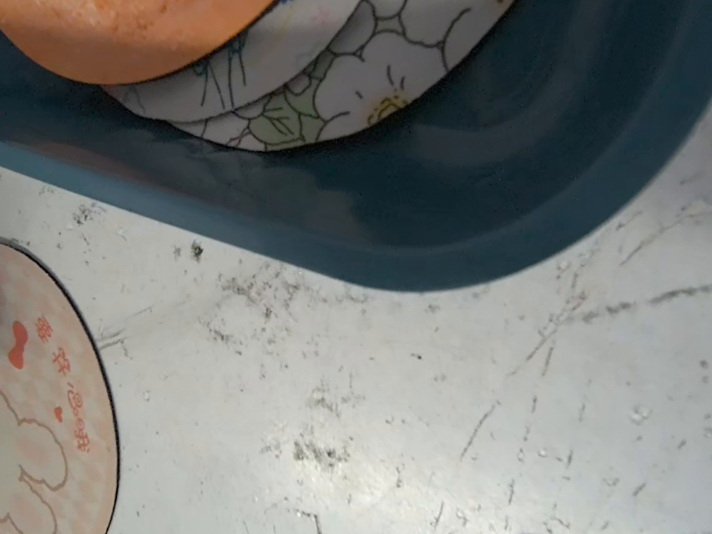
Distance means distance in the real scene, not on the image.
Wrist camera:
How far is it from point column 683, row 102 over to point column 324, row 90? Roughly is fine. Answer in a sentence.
I'd say 0.10 m.

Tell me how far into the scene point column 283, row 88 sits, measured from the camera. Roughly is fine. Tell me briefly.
0.18 m.

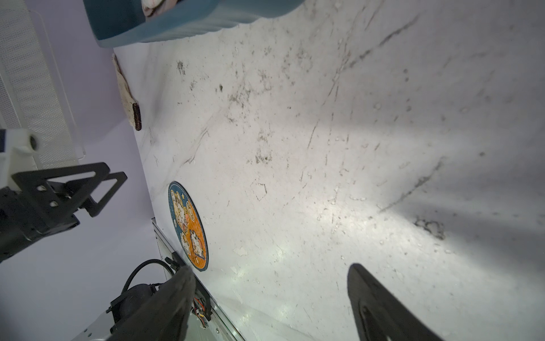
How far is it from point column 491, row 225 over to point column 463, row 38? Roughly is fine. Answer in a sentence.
I'd say 0.08 m.

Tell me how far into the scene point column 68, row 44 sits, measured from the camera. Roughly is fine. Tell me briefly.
0.48 m.

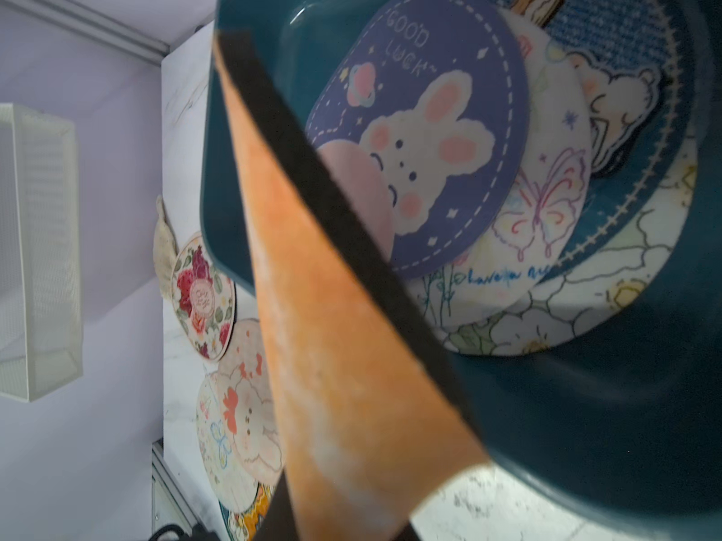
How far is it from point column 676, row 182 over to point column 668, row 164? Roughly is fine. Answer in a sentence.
I'd say 0.01 m.

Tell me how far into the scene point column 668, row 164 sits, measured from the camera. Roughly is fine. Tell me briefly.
0.14 m.

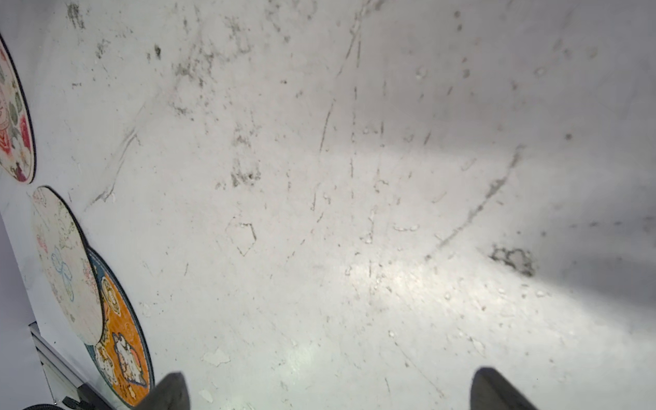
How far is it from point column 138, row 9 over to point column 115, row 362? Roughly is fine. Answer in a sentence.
I'd say 0.34 m.

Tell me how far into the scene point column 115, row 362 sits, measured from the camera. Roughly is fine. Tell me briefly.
0.38 m.

